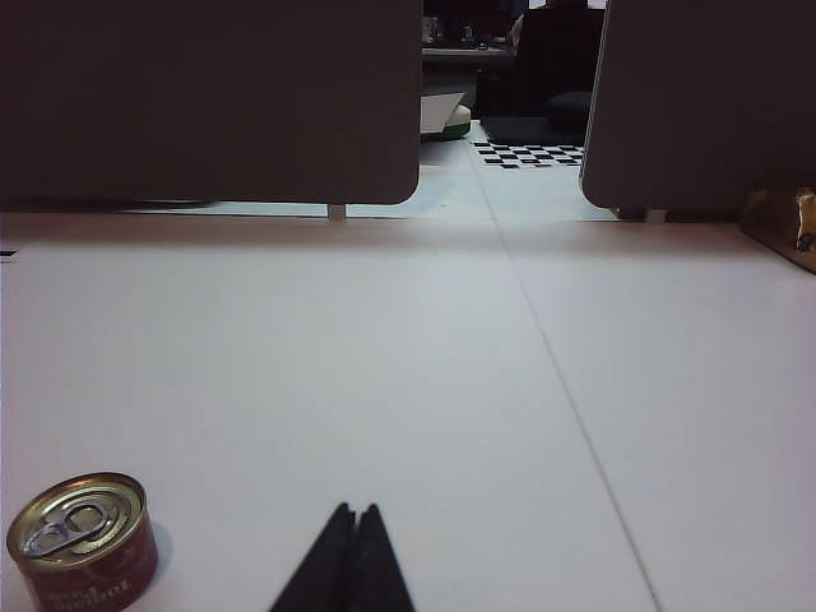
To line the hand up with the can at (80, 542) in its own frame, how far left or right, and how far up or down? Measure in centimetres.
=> 13.3 centimetres to the left; 13.1 centimetres down.
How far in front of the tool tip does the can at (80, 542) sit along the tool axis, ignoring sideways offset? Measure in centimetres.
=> 9.1 centimetres.
